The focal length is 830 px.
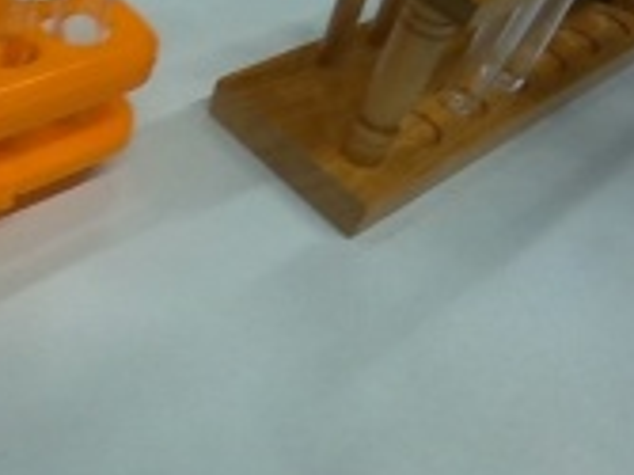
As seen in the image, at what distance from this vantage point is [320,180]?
258 mm

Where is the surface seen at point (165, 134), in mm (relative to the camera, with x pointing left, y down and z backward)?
(50, -33, -265)

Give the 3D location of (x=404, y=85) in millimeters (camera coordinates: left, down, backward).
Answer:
(-24, -44, -242)

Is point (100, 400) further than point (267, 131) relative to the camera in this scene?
No

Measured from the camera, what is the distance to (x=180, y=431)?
197 millimetres

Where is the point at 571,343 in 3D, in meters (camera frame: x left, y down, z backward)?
(-0.073, 0.031, -0.262)

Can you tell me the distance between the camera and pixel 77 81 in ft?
0.658

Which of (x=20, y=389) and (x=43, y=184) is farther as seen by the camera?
(x=43, y=184)

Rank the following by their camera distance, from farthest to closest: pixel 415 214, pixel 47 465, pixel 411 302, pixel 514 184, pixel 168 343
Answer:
pixel 514 184
pixel 415 214
pixel 411 302
pixel 168 343
pixel 47 465

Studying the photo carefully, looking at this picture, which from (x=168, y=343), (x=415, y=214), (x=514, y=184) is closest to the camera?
(x=168, y=343)

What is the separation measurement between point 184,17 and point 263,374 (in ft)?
0.527

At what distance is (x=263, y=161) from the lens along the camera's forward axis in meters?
0.271

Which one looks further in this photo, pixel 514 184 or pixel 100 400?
pixel 514 184

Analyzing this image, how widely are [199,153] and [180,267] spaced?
0.164 feet

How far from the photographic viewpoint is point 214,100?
27.5 centimetres

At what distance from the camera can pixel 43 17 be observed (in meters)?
0.206

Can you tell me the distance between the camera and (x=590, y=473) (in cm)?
23.1

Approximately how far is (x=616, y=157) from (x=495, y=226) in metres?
0.081

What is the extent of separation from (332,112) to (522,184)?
0.077 meters

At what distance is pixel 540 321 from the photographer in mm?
264

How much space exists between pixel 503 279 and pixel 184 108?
0.384ft

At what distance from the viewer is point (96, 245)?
8.87 inches

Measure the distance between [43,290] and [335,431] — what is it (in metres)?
0.083
